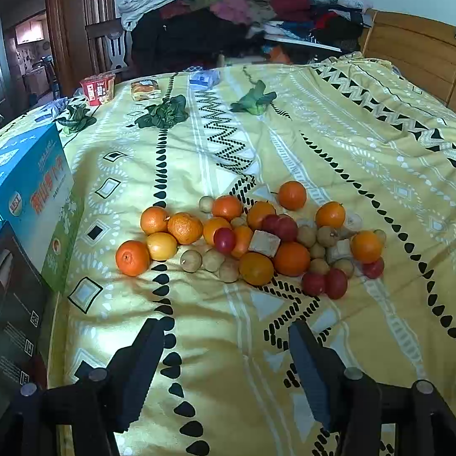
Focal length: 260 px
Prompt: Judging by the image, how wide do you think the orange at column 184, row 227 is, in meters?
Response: Maybe 0.042 meters.

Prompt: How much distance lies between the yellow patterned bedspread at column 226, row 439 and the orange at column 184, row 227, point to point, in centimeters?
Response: It's about 22.8 centimeters.

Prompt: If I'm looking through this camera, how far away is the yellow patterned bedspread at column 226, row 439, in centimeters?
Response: The depth is 16.8 centimeters.

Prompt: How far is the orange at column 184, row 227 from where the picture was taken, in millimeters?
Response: It's 297 millimeters away.

